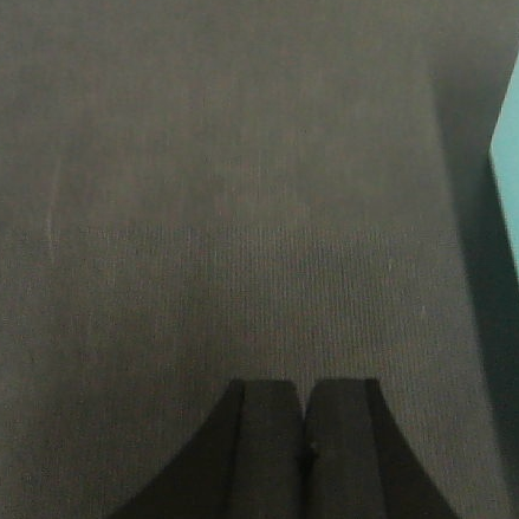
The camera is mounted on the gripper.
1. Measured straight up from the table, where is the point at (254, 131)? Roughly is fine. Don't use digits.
zero centimetres
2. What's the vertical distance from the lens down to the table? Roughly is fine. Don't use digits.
twenty-nine centimetres
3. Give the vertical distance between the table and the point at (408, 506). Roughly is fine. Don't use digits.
twenty-one centimetres
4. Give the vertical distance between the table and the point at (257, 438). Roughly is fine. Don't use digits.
twenty centimetres
